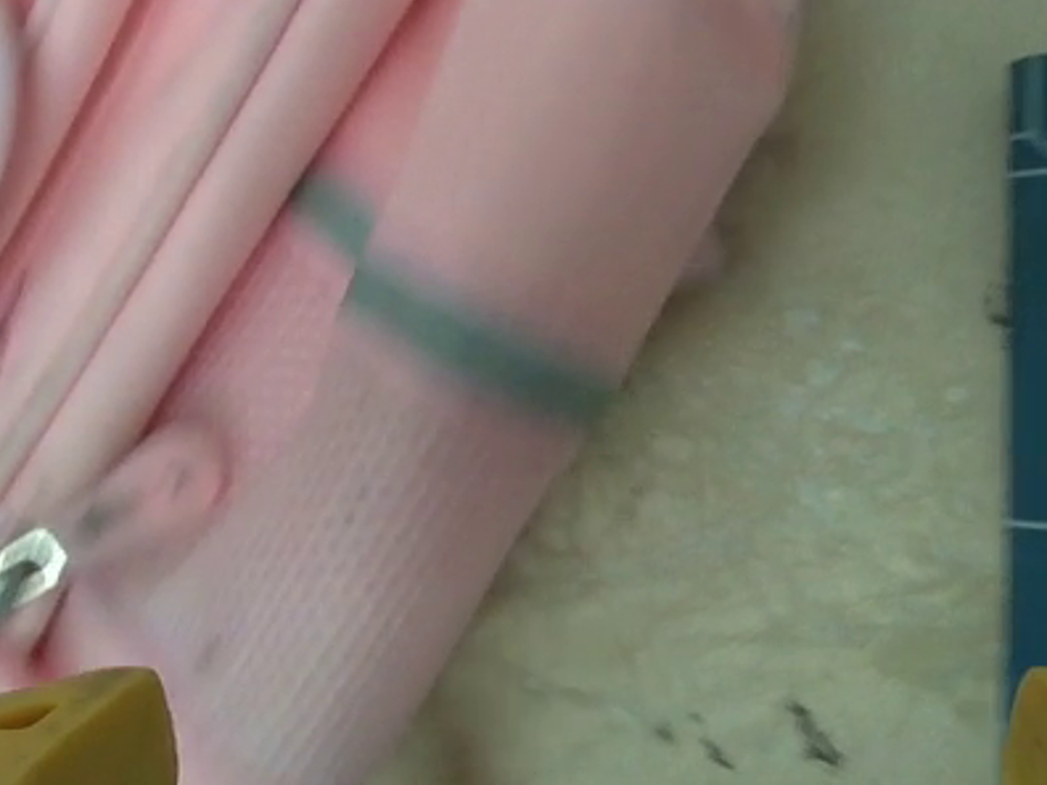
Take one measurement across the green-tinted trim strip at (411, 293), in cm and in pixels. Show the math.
Real span: about 5.2 cm
Edge pixels: (299, 213), (592, 422)
Span in the image = sqrt((592 - 299)^2 + (422 - 213)^2) = 360 px
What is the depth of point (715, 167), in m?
0.14
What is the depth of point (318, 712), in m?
0.14
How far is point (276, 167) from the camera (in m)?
0.15
